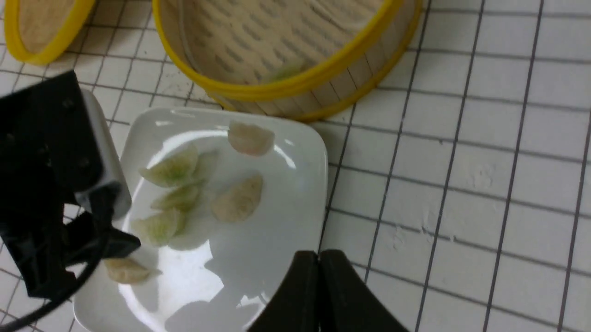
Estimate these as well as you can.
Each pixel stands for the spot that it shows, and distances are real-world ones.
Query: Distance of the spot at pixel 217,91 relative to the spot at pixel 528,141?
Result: The distance is about 265mm.
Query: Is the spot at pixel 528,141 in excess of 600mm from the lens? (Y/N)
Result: N
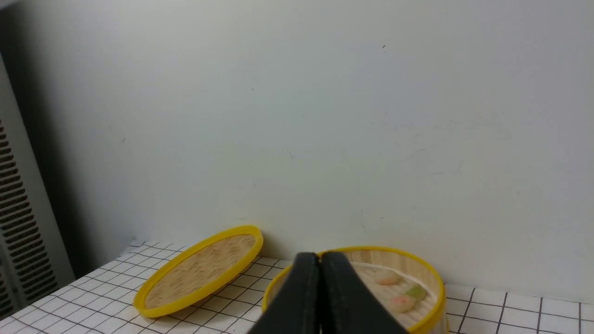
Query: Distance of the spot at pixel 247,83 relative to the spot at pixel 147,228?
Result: The distance is about 537mm.
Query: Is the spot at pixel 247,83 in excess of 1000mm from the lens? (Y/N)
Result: N
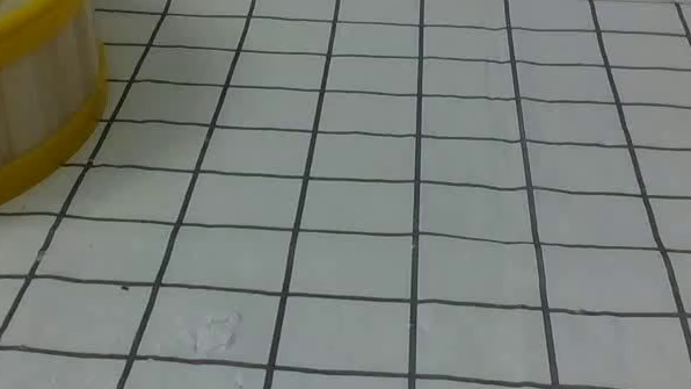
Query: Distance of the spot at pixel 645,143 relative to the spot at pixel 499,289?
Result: The distance is about 132mm.
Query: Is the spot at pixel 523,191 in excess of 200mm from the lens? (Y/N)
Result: Y
